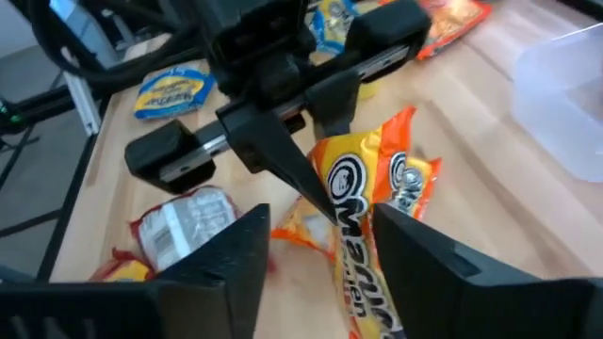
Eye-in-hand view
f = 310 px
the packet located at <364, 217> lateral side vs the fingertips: right
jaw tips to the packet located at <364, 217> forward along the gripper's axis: 2.2 centimeters
